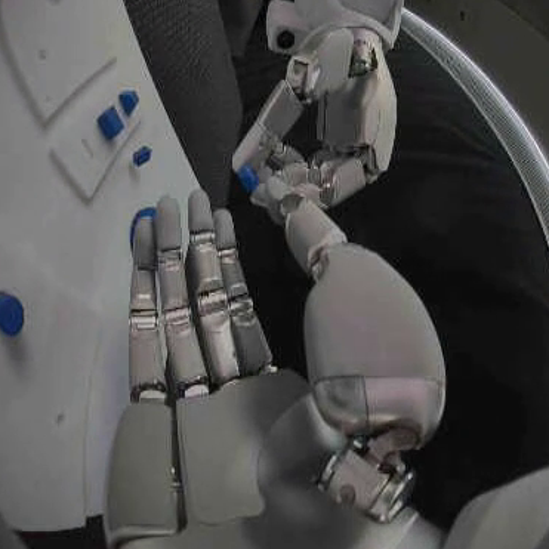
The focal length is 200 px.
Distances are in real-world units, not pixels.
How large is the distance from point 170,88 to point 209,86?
0.559 feet

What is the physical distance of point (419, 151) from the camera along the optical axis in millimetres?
844

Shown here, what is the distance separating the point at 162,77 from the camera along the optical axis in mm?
204

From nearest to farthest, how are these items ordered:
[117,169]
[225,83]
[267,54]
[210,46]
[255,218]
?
[117,169]
[210,46]
[225,83]
[255,218]
[267,54]

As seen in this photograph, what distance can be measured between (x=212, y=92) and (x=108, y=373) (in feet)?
1.574

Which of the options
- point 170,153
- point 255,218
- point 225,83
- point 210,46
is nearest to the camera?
point 170,153

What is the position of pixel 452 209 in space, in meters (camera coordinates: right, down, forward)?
(0.875, -0.240, 0.718)

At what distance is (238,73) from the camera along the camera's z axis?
4.273 feet

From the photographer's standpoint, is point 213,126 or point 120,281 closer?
point 120,281

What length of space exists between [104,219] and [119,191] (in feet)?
0.103

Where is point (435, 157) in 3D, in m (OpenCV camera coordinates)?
(0.914, -0.513, 0.815)

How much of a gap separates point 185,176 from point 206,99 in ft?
0.603

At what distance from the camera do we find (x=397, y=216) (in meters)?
0.749

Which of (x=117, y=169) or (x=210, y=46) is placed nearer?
(x=117, y=169)

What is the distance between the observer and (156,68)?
0.616 feet

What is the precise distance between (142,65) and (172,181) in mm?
139

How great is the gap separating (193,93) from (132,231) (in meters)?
0.266

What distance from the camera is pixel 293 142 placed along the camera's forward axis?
95.6 centimetres

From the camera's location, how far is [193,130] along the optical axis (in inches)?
12.10

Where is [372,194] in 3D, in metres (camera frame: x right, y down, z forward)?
(0.450, -0.290, 0.814)

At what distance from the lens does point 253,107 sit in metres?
1.099

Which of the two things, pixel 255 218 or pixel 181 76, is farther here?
pixel 255 218

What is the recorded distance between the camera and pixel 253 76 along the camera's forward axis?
1.252 m
